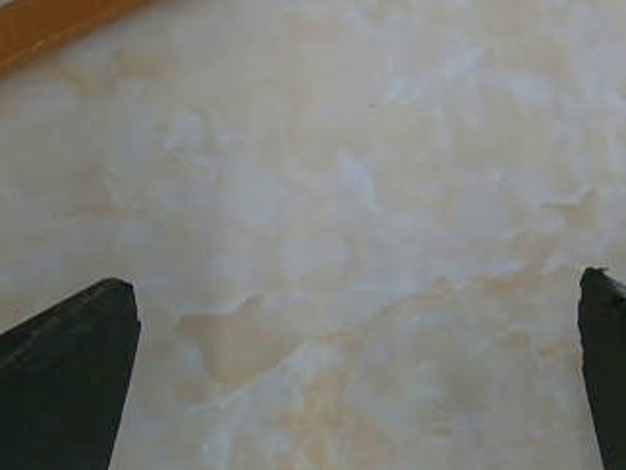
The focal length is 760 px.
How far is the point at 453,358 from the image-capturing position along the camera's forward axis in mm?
280

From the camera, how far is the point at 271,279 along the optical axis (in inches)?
10.82

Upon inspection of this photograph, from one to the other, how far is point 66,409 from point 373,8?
0.791 feet

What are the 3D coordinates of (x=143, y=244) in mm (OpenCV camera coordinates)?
(-59, 3, 269)

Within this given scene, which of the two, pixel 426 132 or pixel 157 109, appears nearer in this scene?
pixel 157 109

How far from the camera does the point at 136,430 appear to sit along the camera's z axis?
9.94 inches

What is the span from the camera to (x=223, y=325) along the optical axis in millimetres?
267

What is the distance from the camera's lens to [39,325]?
0.115 meters

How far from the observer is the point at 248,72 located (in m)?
0.294

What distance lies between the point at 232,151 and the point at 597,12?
18.4cm

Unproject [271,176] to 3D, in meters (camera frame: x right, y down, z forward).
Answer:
(-0.015, -0.022, 0.285)

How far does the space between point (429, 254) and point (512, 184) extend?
0.159ft

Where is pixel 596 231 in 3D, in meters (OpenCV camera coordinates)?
(0.117, -0.002, 0.307)

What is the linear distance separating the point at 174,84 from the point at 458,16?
126mm

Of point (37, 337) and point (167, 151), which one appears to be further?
point (167, 151)

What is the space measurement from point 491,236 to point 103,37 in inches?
6.62

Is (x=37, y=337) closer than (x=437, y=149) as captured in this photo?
Yes

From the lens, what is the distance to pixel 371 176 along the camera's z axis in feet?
0.962

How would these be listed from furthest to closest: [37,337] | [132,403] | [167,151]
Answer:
[167,151] > [132,403] > [37,337]

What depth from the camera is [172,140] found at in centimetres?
28.1

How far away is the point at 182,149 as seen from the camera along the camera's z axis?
0.921 feet

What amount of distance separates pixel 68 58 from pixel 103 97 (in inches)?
0.78

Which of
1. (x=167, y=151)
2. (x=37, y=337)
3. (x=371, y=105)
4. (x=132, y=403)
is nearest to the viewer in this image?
(x=37, y=337)
